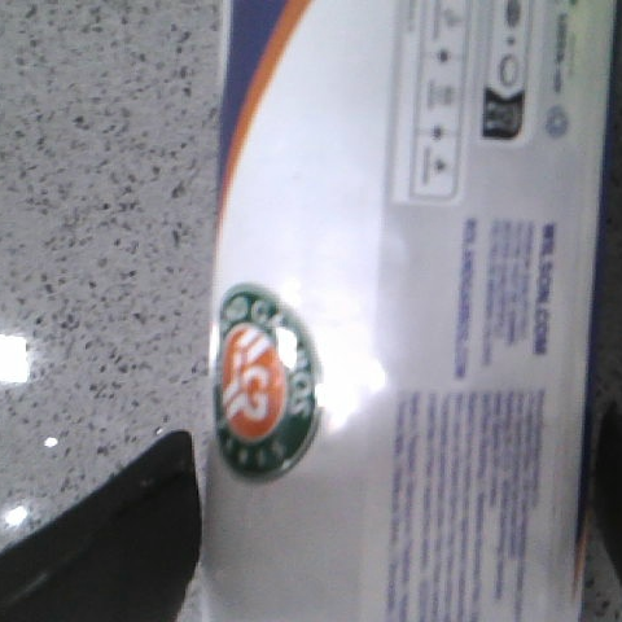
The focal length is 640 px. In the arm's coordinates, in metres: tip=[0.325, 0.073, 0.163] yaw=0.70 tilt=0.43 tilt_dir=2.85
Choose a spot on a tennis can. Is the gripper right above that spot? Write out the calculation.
Tennis can: pixel (408, 312)
Where the gripper would land: (401, 471)
Error right in the picture ≈ 0.008 m
Error up in the picture ≈ 0.030 m
Picture right, in the arm's axes = (cos(yaw), sin(yaw)) = (cos(0.70), sin(0.70)) = (0.765, 0.644)
Picture up, in the arm's axes = (-sin(yaw), cos(yaw)) = (-0.644, 0.765)
Move = error right × picture right + error up × picture up = 0.008 × (0.765, 0.644) + 0.030 × (-0.644, 0.765) = (-0.013, 0.028) m
New position = tip + move = (0.325, 0.073) + (-0.013, 0.028) = (0.312, 0.101) m
Distance to move = √((-0.013)² + 0.028²) = 0.031 m
Lined up (within 0.02 m)? 0.031 ≥ 0.02, so no
